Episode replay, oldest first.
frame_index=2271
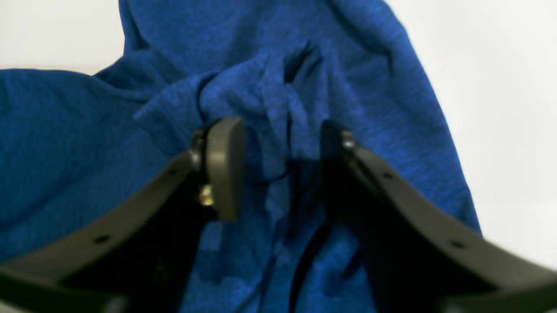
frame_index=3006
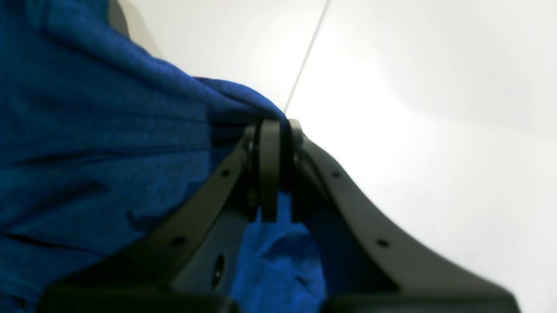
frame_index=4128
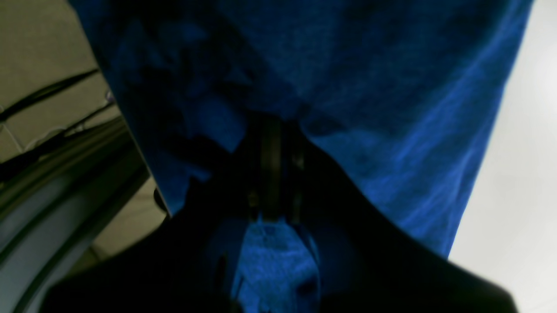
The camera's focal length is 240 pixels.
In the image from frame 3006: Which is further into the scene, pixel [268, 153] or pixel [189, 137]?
Pixel [189, 137] sits farther back.
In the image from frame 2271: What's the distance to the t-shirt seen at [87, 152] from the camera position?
15.4 centimetres, roughly.
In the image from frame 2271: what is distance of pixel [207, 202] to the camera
Roughly 9.1 centimetres from the viewpoint.
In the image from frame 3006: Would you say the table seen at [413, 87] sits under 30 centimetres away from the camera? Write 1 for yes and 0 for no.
1
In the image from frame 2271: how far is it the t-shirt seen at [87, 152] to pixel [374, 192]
17.4 centimetres
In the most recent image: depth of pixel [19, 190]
The depth is 15.2 centimetres.
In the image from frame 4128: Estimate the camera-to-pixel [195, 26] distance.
I'd say 10.7 centimetres.
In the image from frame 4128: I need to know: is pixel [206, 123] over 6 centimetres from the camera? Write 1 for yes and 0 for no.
1
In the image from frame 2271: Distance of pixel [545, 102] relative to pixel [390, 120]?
About 8.6 centimetres apart.
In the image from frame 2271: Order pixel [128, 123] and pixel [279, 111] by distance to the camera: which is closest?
Looks like pixel [279, 111].
